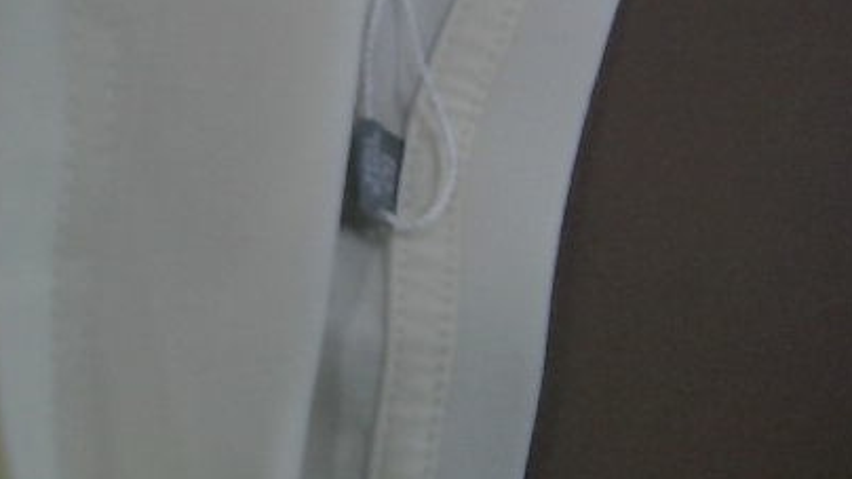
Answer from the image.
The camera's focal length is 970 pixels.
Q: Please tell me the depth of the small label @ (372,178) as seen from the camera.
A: Looks like 15.3 cm.
